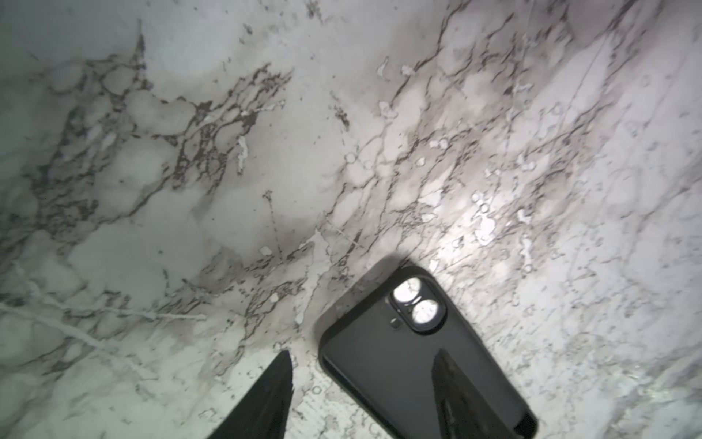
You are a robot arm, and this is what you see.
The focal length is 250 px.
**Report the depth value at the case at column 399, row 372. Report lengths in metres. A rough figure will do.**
0.15 metres

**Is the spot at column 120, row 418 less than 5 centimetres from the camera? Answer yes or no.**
no

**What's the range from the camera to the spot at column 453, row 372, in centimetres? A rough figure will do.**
8 centimetres

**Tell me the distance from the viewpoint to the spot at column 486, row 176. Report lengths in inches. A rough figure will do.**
5 inches

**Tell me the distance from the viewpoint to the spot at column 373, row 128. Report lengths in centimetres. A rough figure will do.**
12 centimetres

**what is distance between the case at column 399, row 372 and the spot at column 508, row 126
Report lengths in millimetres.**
141 millimetres

